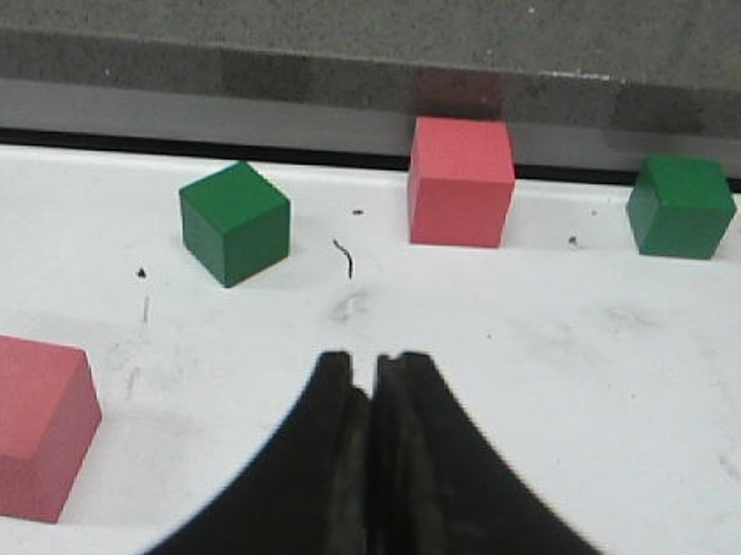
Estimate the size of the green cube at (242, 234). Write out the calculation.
Actual span ~ 6.3 cm
Edge pixels: (213, 174), (260, 269)
Span in pixels = sqrt((260 - 213)**2 + (269 - 174)**2) = 106 px
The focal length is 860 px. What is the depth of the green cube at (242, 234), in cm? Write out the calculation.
Distance from the camera = focal length * actual span / span in pixels = 860 * 6.3 / 106 = 51.1 cm
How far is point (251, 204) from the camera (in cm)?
50.1
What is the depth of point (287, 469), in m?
0.086
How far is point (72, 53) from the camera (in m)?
0.540
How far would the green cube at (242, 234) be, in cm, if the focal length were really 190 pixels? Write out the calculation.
Distance from the camera = focal length * actual span / span in pixels = 190 * 6.3 / 106 = 11.3 cm
